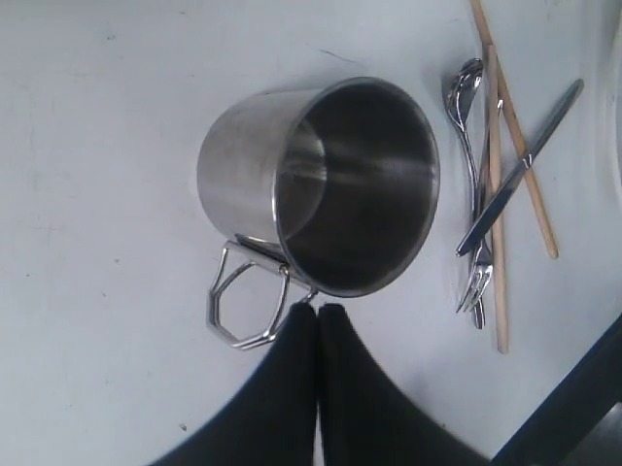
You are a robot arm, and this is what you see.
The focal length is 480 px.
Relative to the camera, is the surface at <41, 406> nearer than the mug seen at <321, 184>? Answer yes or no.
Yes.

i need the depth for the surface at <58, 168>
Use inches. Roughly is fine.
~8 inches.

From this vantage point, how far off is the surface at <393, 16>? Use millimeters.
~283 millimeters.

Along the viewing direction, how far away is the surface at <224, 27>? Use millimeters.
~227 millimeters.

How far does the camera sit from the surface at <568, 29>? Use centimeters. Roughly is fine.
~39 centimeters.

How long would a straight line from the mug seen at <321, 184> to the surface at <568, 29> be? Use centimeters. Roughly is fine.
~27 centimeters.

